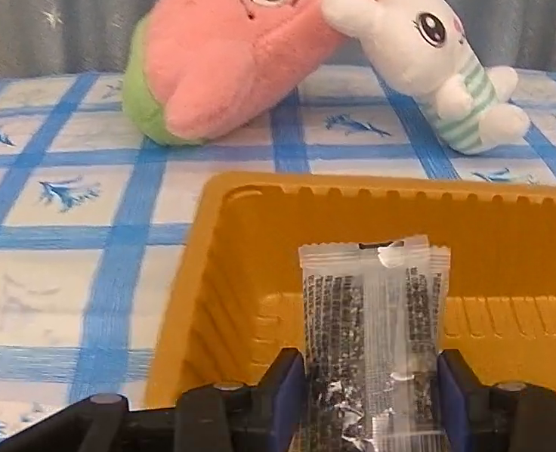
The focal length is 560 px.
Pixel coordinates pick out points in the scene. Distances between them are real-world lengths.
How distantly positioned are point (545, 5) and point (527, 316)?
55.9 cm

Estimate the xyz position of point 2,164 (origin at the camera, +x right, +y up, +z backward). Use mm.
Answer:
(-244, 53, -452)

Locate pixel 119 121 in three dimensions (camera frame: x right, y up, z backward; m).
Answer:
(-0.153, 0.098, -0.517)

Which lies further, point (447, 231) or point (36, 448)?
point (447, 231)

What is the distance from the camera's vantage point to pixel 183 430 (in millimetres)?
87

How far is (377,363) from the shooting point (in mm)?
144

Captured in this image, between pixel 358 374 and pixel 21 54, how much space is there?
2.199 feet

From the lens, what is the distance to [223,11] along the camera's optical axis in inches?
16.58

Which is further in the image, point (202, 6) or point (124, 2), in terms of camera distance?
point (124, 2)

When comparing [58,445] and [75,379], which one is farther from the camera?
[75,379]

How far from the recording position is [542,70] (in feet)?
2.336

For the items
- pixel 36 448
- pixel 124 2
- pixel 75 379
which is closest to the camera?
pixel 36 448

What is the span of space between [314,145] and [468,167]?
5.18 inches

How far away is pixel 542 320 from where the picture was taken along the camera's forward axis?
29.6cm

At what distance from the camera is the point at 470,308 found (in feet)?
1.008

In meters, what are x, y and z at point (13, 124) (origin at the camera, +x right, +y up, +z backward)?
(-0.270, 0.100, -0.520)

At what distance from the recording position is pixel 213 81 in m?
0.392

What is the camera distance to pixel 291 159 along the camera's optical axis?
0.456m

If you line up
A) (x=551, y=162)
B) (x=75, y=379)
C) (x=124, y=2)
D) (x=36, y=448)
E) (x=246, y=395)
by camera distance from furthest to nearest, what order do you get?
(x=124, y=2), (x=551, y=162), (x=75, y=379), (x=246, y=395), (x=36, y=448)

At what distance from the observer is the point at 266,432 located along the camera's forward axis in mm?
98

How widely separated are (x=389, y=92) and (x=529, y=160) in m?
0.180

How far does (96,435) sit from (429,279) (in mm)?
102

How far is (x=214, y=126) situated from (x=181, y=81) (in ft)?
0.135
